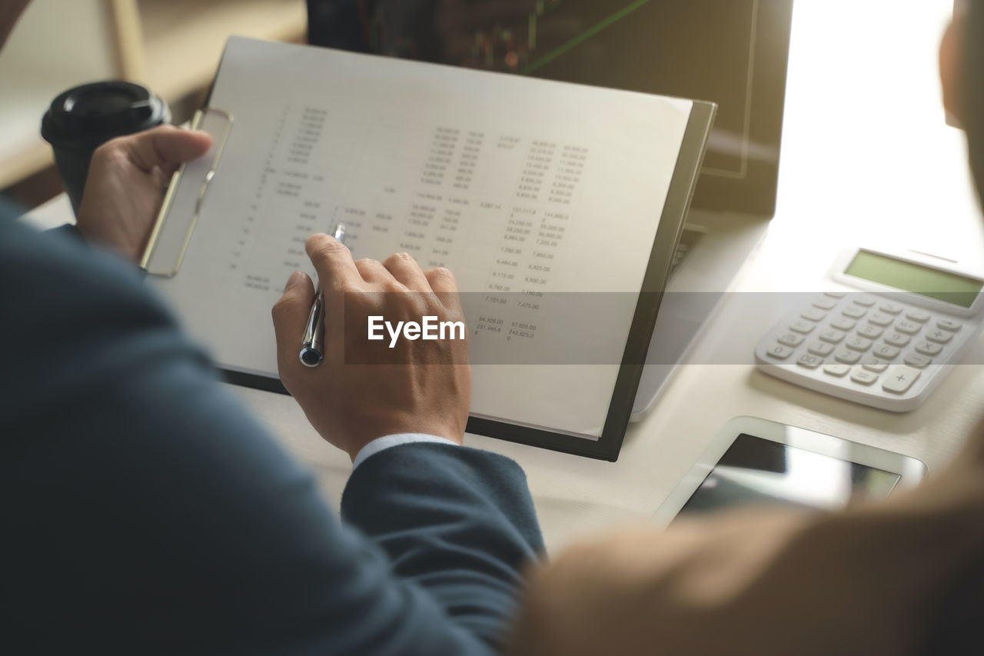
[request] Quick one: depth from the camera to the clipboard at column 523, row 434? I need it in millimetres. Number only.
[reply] 729
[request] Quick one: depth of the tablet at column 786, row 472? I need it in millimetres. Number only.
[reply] 712
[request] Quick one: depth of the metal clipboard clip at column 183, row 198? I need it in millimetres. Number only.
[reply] 808
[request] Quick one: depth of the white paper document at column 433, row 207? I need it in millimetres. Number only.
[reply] 776
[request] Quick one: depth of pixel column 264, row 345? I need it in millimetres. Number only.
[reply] 765
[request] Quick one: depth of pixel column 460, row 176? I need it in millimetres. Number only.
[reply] 780
